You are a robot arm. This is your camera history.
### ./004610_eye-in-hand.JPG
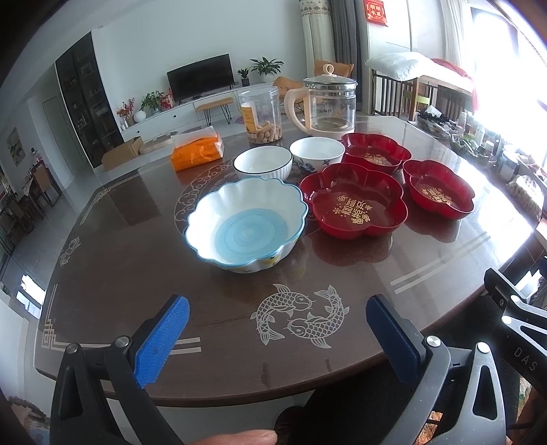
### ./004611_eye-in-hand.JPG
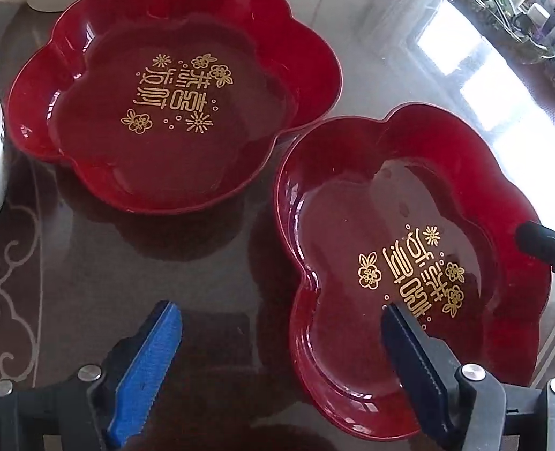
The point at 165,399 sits 131 millimetres from the camera.
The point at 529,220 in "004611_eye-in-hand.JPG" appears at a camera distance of 166 millimetres.
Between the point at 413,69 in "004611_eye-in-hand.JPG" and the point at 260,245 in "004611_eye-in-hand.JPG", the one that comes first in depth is the point at 260,245 in "004611_eye-in-hand.JPG".
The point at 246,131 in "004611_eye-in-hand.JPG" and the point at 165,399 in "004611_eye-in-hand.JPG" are 143 millimetres apart.
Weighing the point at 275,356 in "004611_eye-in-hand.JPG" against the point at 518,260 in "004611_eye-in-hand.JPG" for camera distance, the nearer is the point at 275,356 in "004611_eye-in-hand.JPG".
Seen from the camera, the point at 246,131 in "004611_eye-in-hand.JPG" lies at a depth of 176 millimetres.
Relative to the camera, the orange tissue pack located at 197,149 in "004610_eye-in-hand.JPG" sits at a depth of 509 millimetres.
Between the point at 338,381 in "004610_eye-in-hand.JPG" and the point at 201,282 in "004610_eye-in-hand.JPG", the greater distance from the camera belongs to the point at 201,282 in "004610_eye-in-hand.JPG".
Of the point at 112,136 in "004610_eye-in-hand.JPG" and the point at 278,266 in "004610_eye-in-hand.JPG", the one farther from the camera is the point at 112,136 in "004610_eye-in-hand.JPG".
